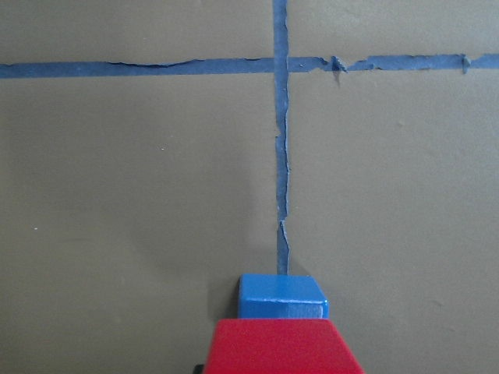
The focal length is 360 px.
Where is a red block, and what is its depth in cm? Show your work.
Position in the image: (246, 346)
Edge pixels: (211, 346), (347, 346)
Size in pixels = 347 - 211 = 136 px
Physical size: about 5.0 cm
Distance from the camera = focal length * physical size / size in pixels = 360 * 5.0 / 136 = 13.2 cm
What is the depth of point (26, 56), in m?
0.24
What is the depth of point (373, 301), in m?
0.25
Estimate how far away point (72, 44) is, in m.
0.24
